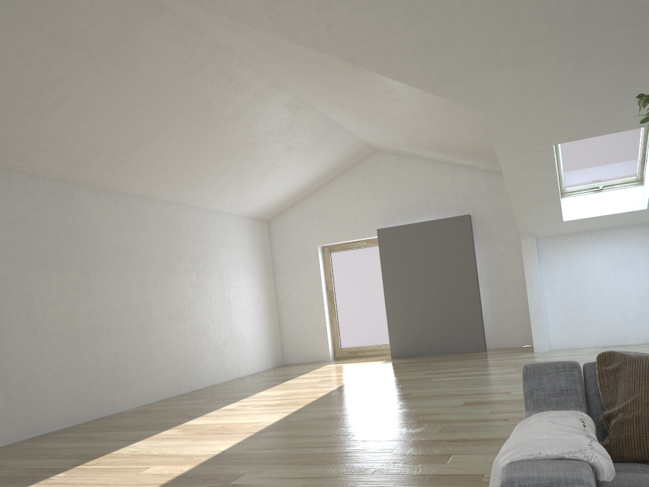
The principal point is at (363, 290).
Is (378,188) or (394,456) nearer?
(394,456)

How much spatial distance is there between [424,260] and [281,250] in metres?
2.91

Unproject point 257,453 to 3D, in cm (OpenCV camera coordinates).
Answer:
(-76, 117, 404)

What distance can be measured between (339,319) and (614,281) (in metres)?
4.83

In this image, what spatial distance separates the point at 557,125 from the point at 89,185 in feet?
17.9

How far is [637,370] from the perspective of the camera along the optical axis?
1.79m

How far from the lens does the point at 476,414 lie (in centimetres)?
449

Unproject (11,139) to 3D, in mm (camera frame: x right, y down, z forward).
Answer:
(-3401, -1457, 5429)

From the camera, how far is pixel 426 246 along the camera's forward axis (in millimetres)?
9421

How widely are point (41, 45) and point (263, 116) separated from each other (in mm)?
2954

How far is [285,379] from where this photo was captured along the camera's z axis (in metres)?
8.33

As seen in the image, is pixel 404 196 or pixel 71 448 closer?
pixel 71 448

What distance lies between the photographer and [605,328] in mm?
7993

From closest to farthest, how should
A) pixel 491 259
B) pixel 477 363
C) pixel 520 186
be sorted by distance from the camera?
1. pixel 520 186
2. pixel 477 363
3. pixel 491 259

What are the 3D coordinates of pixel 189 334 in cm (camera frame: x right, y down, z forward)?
(-255, 65, 825)

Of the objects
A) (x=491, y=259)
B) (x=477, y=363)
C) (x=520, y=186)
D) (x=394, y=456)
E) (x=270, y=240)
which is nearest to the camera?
(x=394, y=456)

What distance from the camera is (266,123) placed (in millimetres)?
7390

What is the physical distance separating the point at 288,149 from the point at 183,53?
9.87 feet

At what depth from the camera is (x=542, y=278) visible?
27.2 feet

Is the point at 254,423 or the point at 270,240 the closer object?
the point at 254,423

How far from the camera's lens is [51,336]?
6.10m

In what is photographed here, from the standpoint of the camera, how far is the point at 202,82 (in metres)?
5.99

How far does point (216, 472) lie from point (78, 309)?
3.79 m
